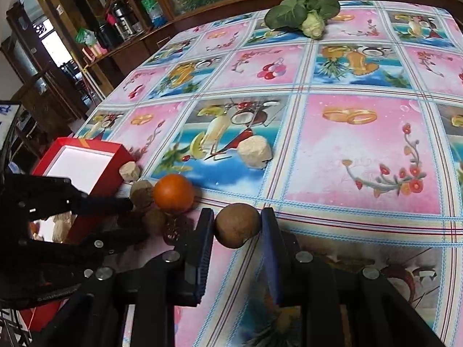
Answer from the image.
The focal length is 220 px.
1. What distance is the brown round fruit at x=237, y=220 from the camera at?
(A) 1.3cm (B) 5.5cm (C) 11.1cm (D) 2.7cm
(C) 11.1cm
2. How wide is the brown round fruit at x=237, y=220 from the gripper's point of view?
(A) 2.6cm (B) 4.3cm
(A) 2.6cm
